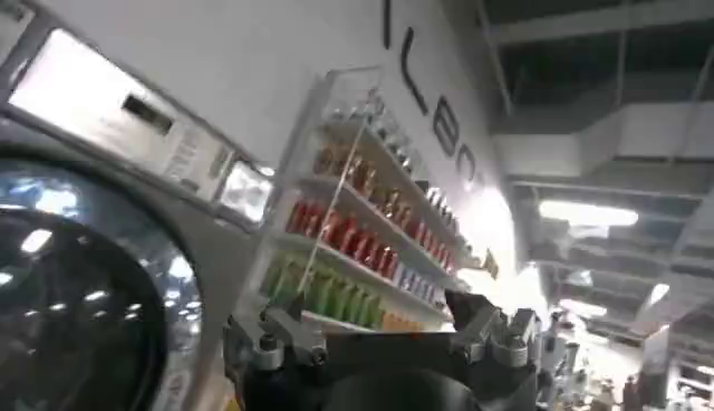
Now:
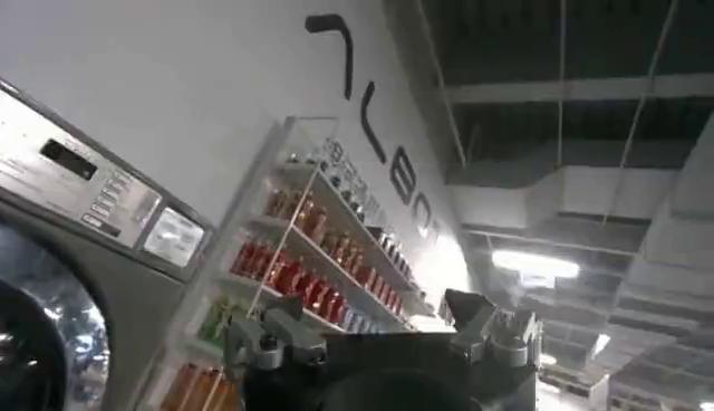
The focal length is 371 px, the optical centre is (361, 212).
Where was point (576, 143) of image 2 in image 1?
[639, 78]
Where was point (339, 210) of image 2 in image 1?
[386, 165]
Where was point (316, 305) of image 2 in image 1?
[368, 259]
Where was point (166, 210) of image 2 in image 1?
[238, 164]
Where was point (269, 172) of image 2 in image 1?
[315, 129]
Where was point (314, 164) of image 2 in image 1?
[359, 119]
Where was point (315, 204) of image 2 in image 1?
[363, 160]
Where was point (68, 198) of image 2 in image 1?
[150, 153]
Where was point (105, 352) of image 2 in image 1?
[191, 305]
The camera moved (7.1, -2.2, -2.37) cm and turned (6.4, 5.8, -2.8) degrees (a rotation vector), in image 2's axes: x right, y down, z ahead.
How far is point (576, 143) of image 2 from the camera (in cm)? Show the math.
Match in image 1: (639, 78)
Lens distortion: small
With the camera's turn undone = (639, 78) rotated by (-6.4, -5.8, 2.8) degrees = (582, 142)
Parallax in x = 582 - 576 = 6 px, too small to triangulate
Depth ≈ 461.2 cm
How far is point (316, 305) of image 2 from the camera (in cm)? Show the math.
Match in image 1: (368, 259)
Lens distortion: small
With the camera's turn undone = (368, 259) rotated by (-6.4, -5.8, 2.8) degrees = (327, 302)
Parallax in x = 327 - 316 = 11 px
Pixels from centre = 327 - 361 = -34 px
Depth = (focal length × move right - pixels from centre × move ahead) / parallax = (371 × 7.1 - (-34) × (-2.37)) / 11 = (2634.1 - 80.58) / 11 = 2553.52 / 11 = 232.1 cm
